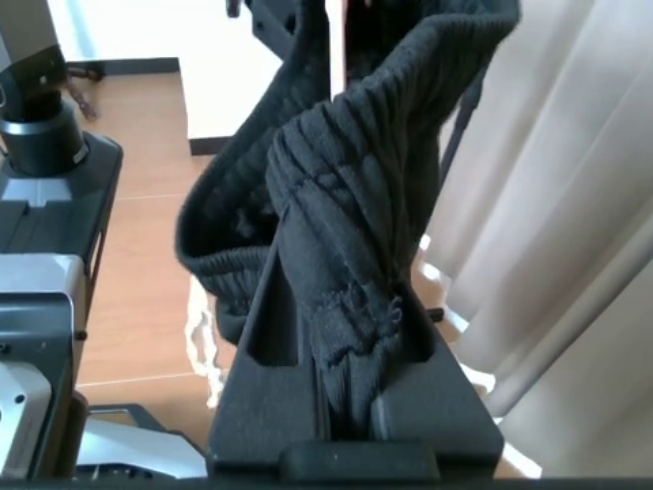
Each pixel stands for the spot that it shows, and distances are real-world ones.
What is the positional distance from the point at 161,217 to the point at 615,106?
1.478 meters

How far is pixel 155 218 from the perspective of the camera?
1697 millimetres

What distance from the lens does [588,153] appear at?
86.8 centimetres

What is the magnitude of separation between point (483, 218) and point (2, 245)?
1117 mm

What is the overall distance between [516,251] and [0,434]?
1085 mm

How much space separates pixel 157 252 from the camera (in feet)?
5.162

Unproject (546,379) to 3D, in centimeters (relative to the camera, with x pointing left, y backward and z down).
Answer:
(-50.1, -103.6, 30.7)

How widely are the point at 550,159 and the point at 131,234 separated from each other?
1396mm

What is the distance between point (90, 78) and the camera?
240.9 centimetres

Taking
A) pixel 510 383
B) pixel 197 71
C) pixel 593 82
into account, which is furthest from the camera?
pixel 197 71

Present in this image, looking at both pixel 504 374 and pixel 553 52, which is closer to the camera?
pixel 553 52

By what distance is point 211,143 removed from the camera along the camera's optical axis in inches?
79.96

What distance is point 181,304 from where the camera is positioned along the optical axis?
1421 millimetres

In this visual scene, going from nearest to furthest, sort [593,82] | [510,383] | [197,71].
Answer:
1. [593,82]
2. [510,383]
3. [197,71]

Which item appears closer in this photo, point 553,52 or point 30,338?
point 30,338

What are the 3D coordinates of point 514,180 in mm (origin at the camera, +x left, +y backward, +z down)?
(-447, -1078, -155)

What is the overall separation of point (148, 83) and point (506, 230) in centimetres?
215.0

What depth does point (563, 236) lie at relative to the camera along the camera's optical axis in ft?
3.145

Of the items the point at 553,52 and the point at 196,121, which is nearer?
the point at 553,52

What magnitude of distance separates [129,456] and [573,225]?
1024 millimetres

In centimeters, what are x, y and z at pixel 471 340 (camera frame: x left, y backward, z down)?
(-43.5, -135.6, 29.0)

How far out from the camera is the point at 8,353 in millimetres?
388

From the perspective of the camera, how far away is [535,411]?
110.8 cm
